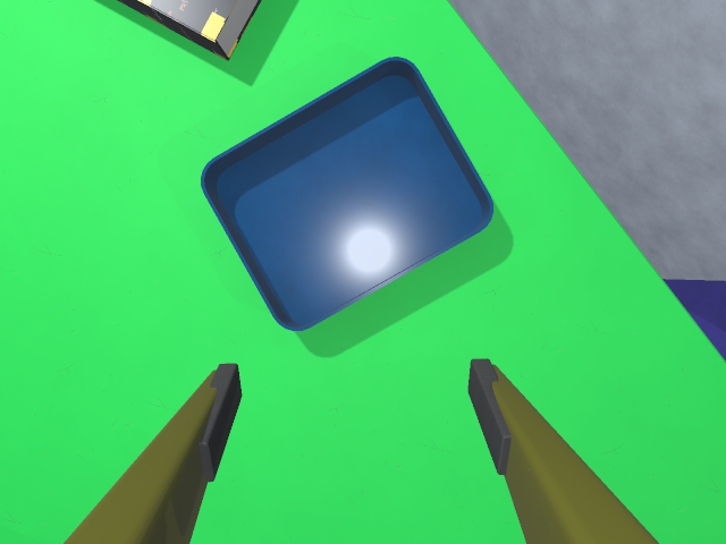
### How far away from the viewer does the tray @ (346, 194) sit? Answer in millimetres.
362

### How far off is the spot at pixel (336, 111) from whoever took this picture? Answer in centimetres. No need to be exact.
36

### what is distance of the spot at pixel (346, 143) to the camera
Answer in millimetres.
362

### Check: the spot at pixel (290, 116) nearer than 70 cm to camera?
yes

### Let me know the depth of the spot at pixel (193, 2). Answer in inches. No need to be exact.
13

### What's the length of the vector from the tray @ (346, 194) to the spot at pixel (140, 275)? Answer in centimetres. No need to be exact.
17

